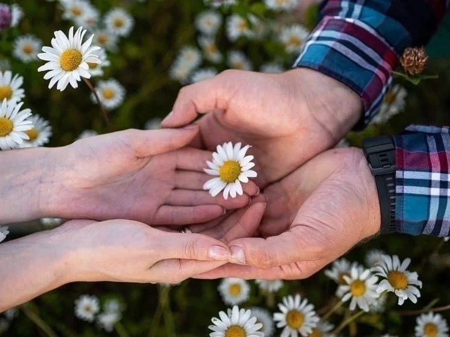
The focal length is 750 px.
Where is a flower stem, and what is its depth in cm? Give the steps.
Location: (99, 103)
Opposite edges: (84, 77), (112, 130)
Apparent size = sqrt((112 - 84)^2 + (130 - 77)^2) = 60 px
True size: about 4.9 cm
Distance from the camera = focal length * true size / apparent size = 750 * 4.9 / 60 = 61.3 cm
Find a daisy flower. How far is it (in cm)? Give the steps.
Location: (67, 58)
Opposite edges: (49, 88), (85, 31)
Apparent size = sqrt((85 - 49)^2 + (88 - 31)^2) = 67 px
True size: about 5.0 cm
Distance from the camera = focal length * true size / apparent size = 750 * 5.0 / 67 = 56.0 cm
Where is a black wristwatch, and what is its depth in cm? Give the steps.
Location: (383, 176)
Opposite edges: (377, 137), (390, 232)
Apparent size = sqrt((390 - 377)^2 + (232 - 137)^2) = 96 px
True size: about 7.1 cm
Distance from the camera = focal length * true size / apparent size = 750 * 7.1 / 96 = 55.5 cm
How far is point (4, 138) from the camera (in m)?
0.57
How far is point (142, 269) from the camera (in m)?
0.52
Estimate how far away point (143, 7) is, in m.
0.80
